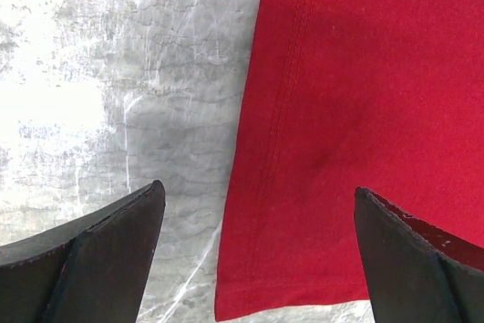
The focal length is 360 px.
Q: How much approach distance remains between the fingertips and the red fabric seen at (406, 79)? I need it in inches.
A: 2.8 inches.
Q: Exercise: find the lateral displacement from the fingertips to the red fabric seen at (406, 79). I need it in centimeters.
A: 7.7 centimeters to the right.
